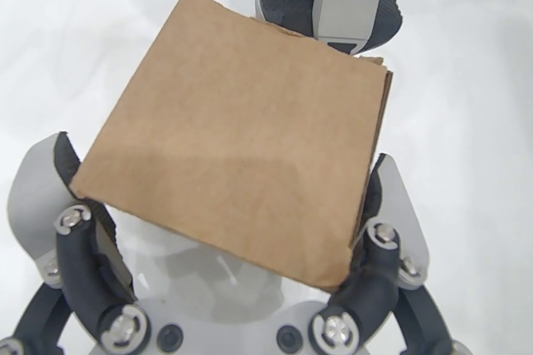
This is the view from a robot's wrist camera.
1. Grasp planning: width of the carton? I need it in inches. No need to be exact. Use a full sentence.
The carton is roughly 3 in across.
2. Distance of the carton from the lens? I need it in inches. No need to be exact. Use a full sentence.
Relative to the camera, the carton sits at a depth of 4 in.
